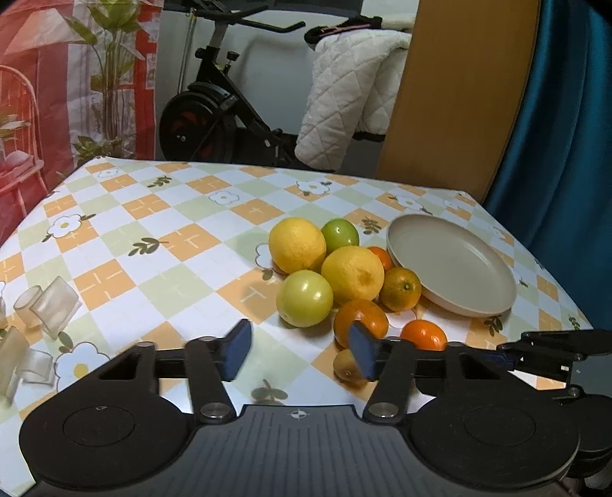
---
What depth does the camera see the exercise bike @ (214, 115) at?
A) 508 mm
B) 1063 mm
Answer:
B) 1063 mm
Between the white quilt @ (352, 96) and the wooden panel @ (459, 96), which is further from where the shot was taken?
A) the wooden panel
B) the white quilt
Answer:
B) the white quilt
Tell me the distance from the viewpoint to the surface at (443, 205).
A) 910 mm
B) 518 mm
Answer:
B) 518 mm
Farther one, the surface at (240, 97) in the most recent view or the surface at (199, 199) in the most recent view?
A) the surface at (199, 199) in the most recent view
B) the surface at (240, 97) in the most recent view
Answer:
B) the surface at (240, 97) in the most recent view
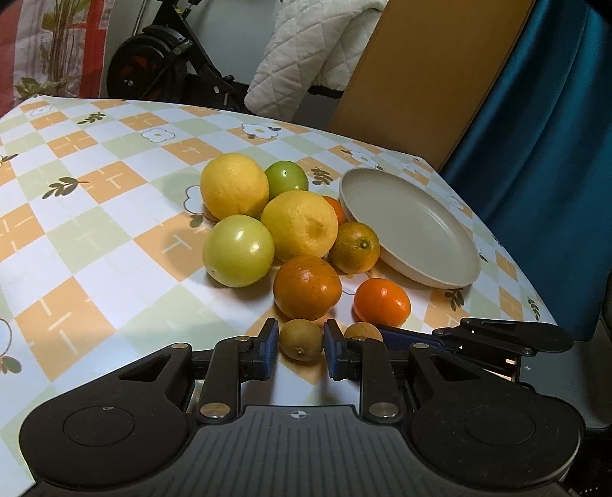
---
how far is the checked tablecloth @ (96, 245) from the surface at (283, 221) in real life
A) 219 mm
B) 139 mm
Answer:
B) 139 mm
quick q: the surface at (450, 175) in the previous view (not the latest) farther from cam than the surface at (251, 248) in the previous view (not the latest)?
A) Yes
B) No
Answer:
A) Yes
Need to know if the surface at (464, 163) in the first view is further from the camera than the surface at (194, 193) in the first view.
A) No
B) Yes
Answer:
B) Yes
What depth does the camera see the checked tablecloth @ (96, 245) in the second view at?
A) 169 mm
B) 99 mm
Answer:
A) 169 mm
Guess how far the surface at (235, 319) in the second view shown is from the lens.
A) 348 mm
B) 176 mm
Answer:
B) 176 mm
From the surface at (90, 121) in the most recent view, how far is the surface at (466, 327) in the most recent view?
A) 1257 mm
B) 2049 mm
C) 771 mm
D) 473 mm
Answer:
D) 473 mm
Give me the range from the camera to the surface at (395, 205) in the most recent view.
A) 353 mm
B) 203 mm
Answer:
A) 353 mm
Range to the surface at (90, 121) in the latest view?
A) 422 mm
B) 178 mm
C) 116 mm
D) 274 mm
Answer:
D) 274 mm
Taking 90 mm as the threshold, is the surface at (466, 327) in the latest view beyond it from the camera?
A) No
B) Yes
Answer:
B) Yes
